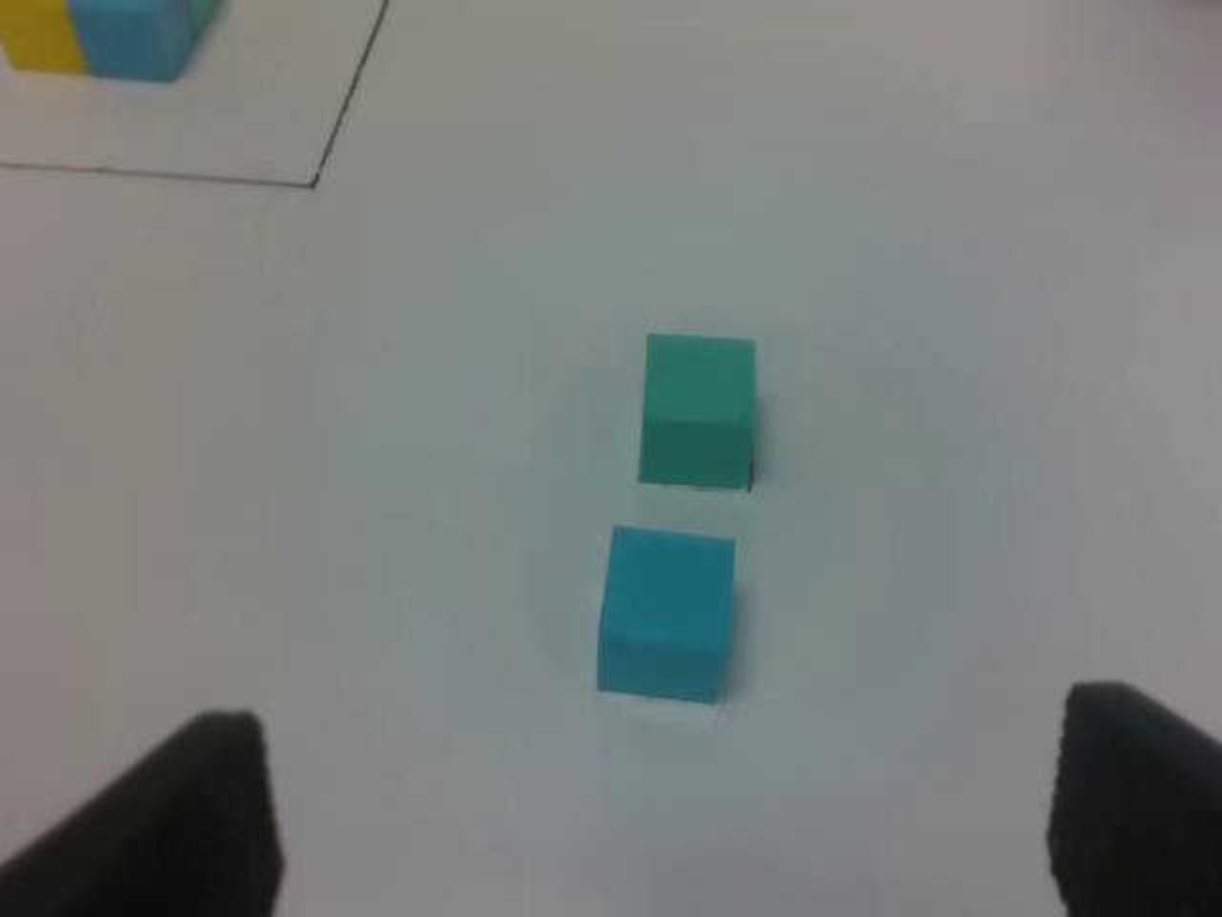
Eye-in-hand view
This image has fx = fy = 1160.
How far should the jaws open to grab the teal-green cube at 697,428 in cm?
Edge to edge, the teal-green cube at 697,428 spans 4 cm.
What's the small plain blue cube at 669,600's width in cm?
For the small plain blue cube at 669,600, the width is 4 cm.
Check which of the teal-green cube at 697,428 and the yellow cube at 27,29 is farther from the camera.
Measured from the camera, the farther of the teal-green cube at 697,428 and the yellow cube at 27,29 is the yellow cube.
